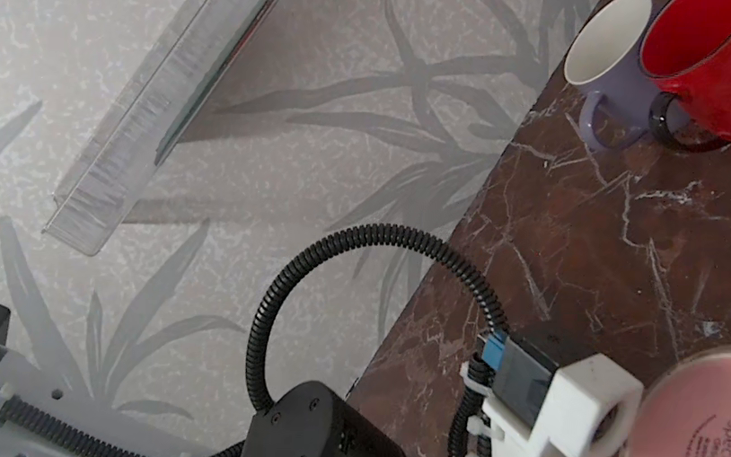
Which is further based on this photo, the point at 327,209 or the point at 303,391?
the point at 327,209

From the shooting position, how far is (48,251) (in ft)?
2.375

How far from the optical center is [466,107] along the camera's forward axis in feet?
2.631

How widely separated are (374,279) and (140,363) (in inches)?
12.25

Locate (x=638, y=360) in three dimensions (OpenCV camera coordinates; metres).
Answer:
(0.188, 0.083, 0.426)

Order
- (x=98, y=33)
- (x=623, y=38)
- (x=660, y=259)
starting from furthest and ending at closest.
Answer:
(x=98, y=33) > (x=623, y=38) > (x=660, y=259)

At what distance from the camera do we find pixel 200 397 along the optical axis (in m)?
0.814

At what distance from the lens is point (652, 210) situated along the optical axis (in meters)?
0.480

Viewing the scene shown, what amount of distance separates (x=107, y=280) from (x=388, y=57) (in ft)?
1.417

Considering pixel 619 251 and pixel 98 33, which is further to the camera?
pixel 98 33

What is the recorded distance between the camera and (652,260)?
456mm

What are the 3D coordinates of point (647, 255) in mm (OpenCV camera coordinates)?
(215, 17, 463)

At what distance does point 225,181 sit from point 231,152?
3.5 cm

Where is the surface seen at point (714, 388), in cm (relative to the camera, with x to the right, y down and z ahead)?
(11.7, 4.9, 20.8)

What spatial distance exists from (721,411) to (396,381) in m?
0.499

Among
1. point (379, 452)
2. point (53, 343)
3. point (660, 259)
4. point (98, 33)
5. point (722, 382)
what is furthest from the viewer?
point (53, 343)

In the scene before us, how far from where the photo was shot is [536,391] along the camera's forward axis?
230 mm

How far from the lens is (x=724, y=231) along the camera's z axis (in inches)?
16.28

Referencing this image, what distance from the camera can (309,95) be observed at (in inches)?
29.59

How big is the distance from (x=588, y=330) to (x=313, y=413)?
27.1 centimetres

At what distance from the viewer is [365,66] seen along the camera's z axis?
758mm

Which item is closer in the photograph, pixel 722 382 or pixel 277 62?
pixel 722 382

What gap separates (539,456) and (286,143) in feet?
1.901
